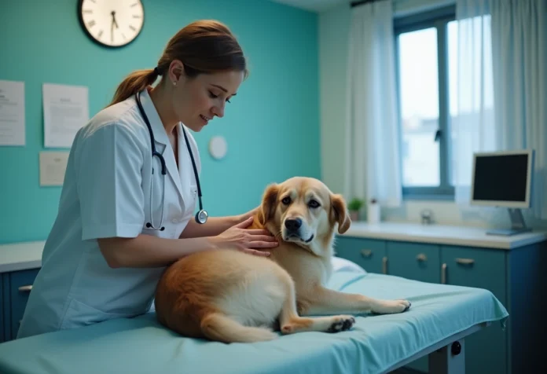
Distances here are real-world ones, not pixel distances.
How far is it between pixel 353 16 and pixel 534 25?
1.44 metres

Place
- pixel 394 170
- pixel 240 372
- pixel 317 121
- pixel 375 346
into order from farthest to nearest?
pixel 317 121 > pixel 394 170 > pixel 375 346 > pixel 240 372

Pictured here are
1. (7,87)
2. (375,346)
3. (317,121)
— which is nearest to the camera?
(375,346)

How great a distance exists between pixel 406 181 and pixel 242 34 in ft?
5.79

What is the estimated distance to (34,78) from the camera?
2.64 m

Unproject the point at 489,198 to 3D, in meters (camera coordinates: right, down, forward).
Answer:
(1.36, 0.07, 2.95)

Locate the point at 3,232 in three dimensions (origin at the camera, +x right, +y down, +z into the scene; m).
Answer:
(-1.46, 0.24, 2.54)

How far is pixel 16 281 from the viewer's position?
2.04m

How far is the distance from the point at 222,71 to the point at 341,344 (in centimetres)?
81

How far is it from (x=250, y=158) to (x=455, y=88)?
162cm

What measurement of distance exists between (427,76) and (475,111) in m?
0.64

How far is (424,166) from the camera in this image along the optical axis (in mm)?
3729

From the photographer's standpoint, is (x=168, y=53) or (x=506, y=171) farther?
(x=506, y=171)

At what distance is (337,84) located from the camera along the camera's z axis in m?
4.18

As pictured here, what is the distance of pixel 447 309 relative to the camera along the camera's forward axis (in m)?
1.39

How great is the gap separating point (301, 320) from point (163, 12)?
8.63 feet

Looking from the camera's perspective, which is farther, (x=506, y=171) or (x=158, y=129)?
(x=506, y=171)

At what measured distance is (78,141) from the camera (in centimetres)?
124

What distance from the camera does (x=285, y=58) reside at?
4.01m

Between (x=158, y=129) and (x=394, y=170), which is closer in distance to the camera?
(x=158, y=129)

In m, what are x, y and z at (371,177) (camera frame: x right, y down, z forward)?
(0.79, -0.07, 3.80)

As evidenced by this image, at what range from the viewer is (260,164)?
3824mm

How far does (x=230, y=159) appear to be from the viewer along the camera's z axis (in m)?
3.60
